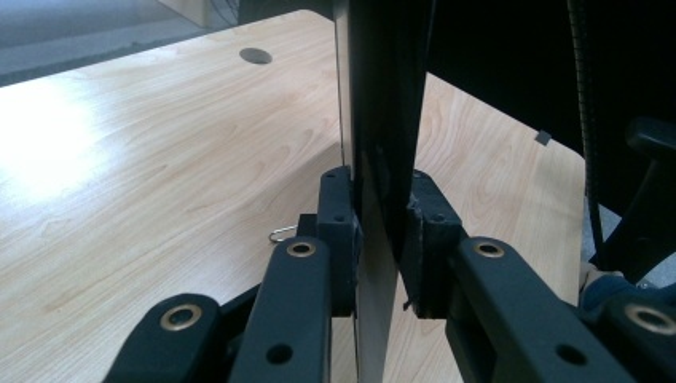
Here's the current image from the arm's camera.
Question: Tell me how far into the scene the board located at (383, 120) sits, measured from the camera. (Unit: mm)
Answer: From the lens, the board located at (383, 120) is about 76 mm away.

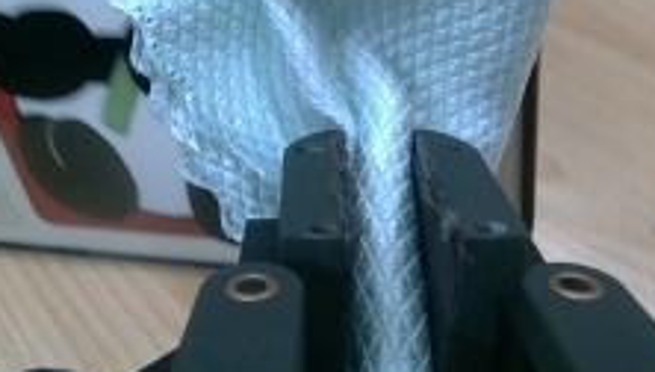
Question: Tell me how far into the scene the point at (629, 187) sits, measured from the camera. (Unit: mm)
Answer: From the lens, the point at (629, 187) is about 193 mm away.

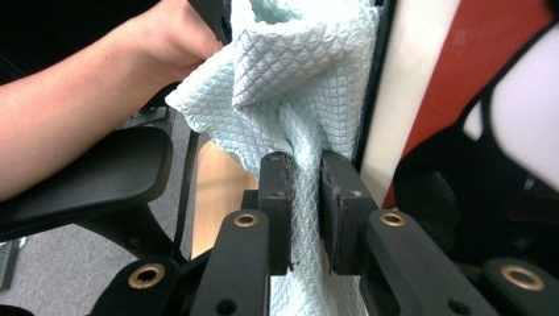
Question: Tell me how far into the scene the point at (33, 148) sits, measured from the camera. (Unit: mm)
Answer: From the lens, the point at (33, 148) is about 243 mm away.

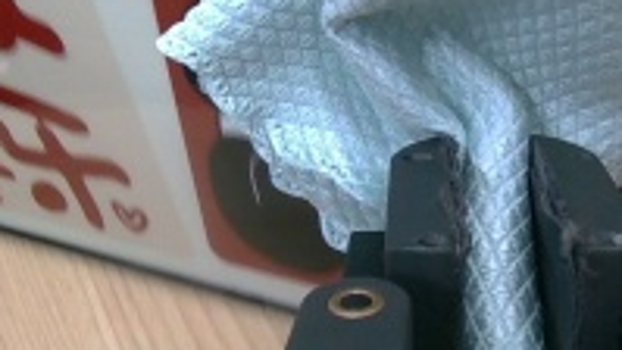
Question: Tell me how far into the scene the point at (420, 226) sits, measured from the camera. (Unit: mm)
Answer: From the lens, the point at (420, 226) is about 77 mm away.

